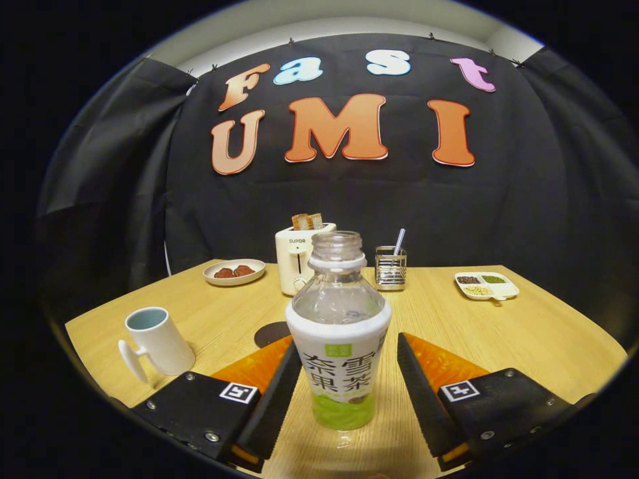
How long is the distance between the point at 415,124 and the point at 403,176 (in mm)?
212

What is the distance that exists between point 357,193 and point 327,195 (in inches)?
3.69

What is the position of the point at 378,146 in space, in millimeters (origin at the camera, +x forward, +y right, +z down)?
(591, 169, -327)

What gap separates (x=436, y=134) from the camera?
53.5 cm

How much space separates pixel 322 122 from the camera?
627 millimetres

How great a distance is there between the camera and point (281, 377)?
3.58 inches

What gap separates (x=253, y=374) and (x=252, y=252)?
74.4 cm

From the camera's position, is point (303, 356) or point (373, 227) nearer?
point (303, 356)

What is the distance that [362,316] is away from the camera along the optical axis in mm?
102

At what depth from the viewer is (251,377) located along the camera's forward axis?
0.087m

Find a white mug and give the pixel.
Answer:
[155, 339]

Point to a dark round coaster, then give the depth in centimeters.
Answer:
[270, 332], 30.2 centimeters

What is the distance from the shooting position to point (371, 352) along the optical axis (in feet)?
0.342

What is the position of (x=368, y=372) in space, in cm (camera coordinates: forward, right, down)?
(11.1, 2.8, 9.6)

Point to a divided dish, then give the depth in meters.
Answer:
(486, 285), 0.378 meters

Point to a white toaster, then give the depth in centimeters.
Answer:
(298, 256), 41.3 centimeters

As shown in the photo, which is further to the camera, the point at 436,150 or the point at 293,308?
the point at 436,150

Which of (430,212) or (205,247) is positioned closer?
(430,212)

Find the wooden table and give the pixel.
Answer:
(518,332)

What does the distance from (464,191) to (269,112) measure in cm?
75.9

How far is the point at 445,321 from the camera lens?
0.291 m

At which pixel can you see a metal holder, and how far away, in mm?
[390,267], 461 mm

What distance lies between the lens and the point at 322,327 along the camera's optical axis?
0.099 m
